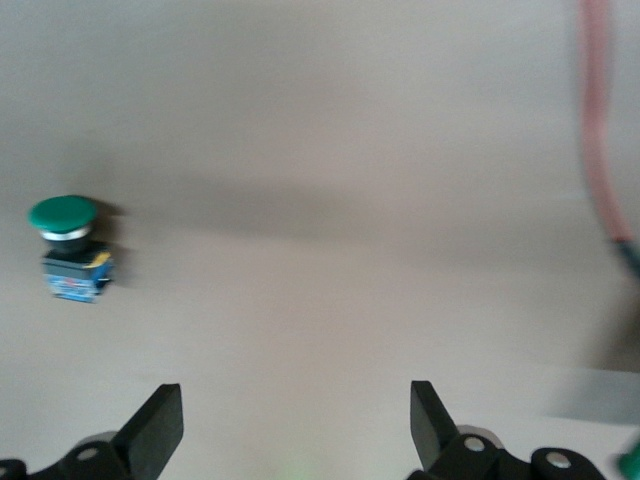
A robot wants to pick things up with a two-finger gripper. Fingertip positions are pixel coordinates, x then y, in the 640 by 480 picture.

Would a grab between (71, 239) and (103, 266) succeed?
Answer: No

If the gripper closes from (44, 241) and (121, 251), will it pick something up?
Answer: Yes

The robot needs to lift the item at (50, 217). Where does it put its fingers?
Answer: [[33, 253], [139, 271]]

